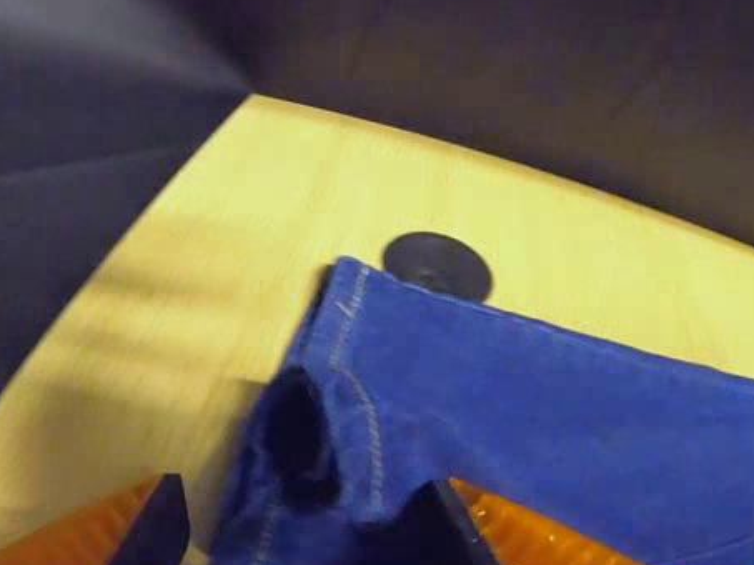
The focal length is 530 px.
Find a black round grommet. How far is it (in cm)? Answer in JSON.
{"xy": [426, 259], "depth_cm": 25.5}
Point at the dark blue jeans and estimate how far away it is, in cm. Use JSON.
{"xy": [716, 472], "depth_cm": 16.4}
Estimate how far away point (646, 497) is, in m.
0.156
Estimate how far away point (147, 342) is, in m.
0.197
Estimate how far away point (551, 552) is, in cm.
9.7
